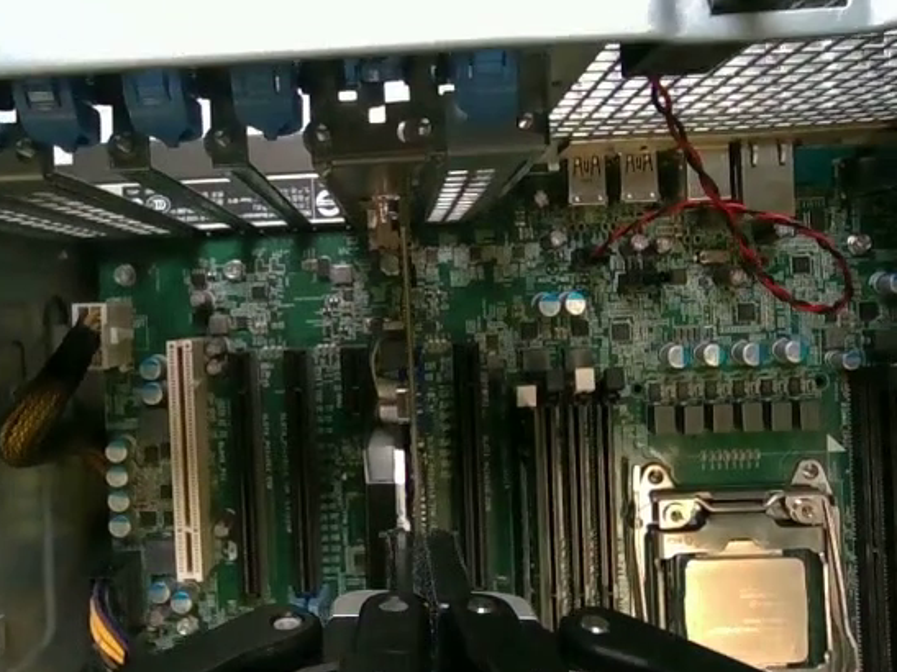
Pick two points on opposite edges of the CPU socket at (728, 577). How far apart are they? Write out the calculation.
True span ≈ 7.3 cm
Opposite edges: (637, 578), (843, 576)
Apparent span = √((843 - 637)² + (578 - 576)²) = 206 px
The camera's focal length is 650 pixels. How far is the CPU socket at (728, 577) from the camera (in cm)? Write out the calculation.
Distance from the camera = focal length × true span / apparent span = 650 × 7.3 / 206 = 23.0 cm
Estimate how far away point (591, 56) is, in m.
0.127
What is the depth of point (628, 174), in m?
0.221
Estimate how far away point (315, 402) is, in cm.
24.0
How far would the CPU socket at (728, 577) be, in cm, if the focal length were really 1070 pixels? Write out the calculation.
Distance from the camera = focal length × true span / apparent span = 1070 × 7.3 / 206 = 37.9 cm
